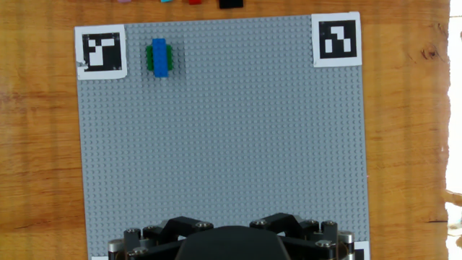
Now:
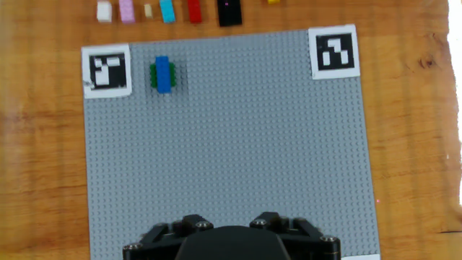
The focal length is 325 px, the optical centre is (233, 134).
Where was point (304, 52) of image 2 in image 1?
[306, 38]
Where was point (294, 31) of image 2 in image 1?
[297, 16]
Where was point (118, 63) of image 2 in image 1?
[112, 44]
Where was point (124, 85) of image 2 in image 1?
[119, 67]
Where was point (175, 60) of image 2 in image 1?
[172, 42]
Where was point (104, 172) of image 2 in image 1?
[99, 155]
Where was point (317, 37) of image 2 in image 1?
[320, 23]
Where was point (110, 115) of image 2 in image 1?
[105, 98]
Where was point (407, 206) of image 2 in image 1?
[399, 197]
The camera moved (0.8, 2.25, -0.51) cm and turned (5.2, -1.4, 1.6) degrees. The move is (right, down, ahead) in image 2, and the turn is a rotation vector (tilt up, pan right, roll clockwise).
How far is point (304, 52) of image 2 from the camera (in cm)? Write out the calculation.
Same point in image 1: (306, 38)
Lens distortion: small
Corrected for the turn = (306, 38) rotated by (-5.2, 1.4, -1.6) degrees = (310, 67)
Shift in y = 67 − 52 = 15 px
Pixels from centre = 67 − 134 = -67 px
Depth = (focal length × move down − pixels from centre × move ahead) / shift = (325 × 2.25 − (-67) × (-0.51)) / 15 = (731.25 − 34.17) / 15 = 697.08 / 15 = 46.5 cm
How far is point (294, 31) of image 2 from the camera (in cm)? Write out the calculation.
Same point in image 1: (297, 16)
Lens distortion: small
Corrected for the turn = (297, 16) rotated by (-5.2, 1.4, -1.6) degrees = (301, 46)
Shift in y = 46 − 31 = 15 px
Pixels from centre = 46 − 134 = -88 px
Depth = (focal length × move down − pixels from centre × move ahead) / shift = (325 × 2.25 − (-88) × (-0.51)) / 15 = (731.25 − 44.88) / 15 = 686.37 / 15 = 45.8 cm
